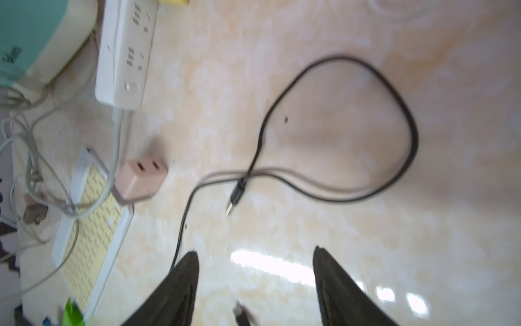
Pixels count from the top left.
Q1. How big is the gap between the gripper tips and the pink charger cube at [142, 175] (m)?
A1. Distance is 0.158 metres.

